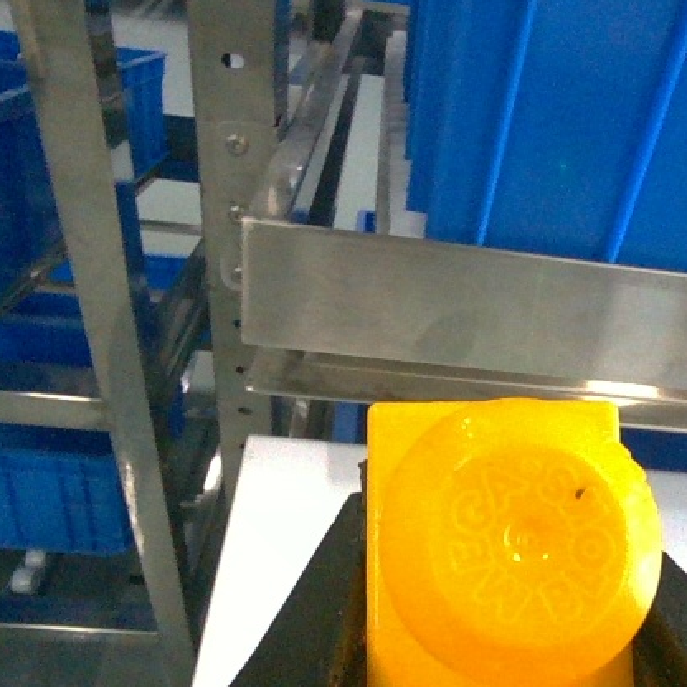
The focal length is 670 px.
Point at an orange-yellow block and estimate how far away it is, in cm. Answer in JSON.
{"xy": [517, 530], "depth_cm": 6.8}
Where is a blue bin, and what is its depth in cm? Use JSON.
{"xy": [686, 116], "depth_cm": 29.1}
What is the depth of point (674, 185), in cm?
31.1
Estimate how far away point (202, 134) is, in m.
0.410
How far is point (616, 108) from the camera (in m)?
0.287
